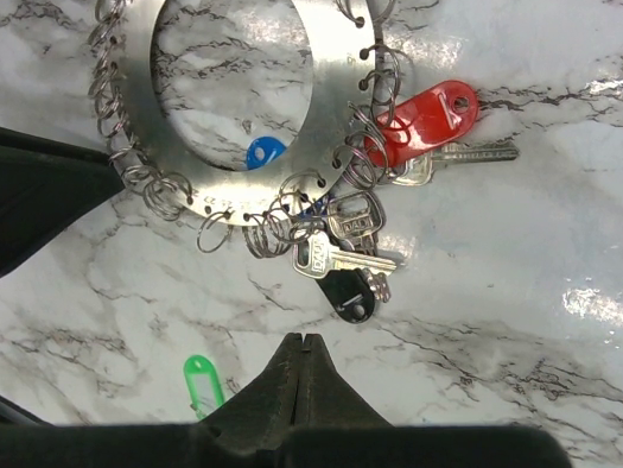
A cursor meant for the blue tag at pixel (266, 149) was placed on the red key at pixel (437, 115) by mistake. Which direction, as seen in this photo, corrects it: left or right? left
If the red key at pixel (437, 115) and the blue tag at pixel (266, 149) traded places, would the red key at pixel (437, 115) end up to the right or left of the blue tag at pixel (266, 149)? left
